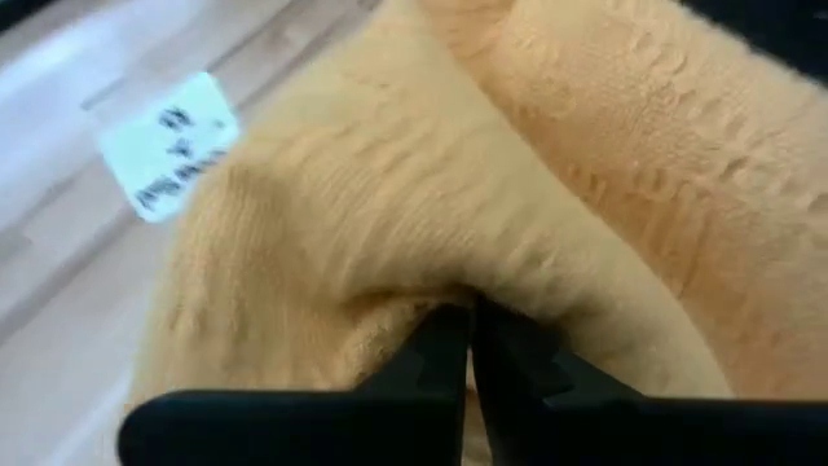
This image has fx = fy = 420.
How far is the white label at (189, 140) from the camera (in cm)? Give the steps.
Physical size ≈ 9.8 cm
Edges: (122, 185), (232, 113)
Size in the image = √((232 − 122)² + (185 − 113)²) = 131 px
Depth = focal length × physical size ÷ size in the image = 420 × 9.8 ÷ 131 = 31.4 cm
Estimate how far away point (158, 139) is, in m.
0.321
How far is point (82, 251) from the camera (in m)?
0.273
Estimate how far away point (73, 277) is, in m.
0.265
